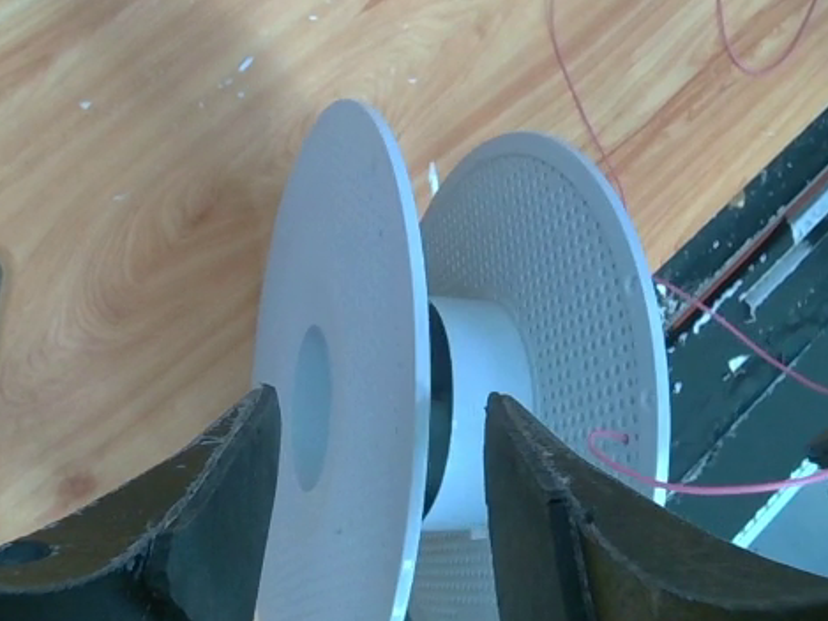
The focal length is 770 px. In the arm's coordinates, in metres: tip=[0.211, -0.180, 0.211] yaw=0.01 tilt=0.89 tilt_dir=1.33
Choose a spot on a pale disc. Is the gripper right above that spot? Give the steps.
Pale disc: at (369, 258)
Where the gripper would land: (245, 335)
Gap right in the image ≈ 0.009 m
Gap up in the image ≈ 0.030 m
Image right, in the arm's axes = (cos(yaw), sin(yaw)) = (cos(0.01), sin(0.01)) = (1.000, 0.010)
Image up, in the arm's axes = (-sin(yaw), cos(yaw)) = (-0.010, 1.000)
Move = gap right · image right + gap up · image up = 0.009 · (1.000, 0.010) + 0.030 · (-0.010, 1.000) = (0.009, 0.030) m
New position = tip + move = (0.211, -0.180) + (0.009, 0.030) = (0.220, -0.150) m
Length of the move = √(0.009² + 0.030²) = 0.031 m
Lined up (within 0.02 m)? 0.031 ≥ 0.02, so no
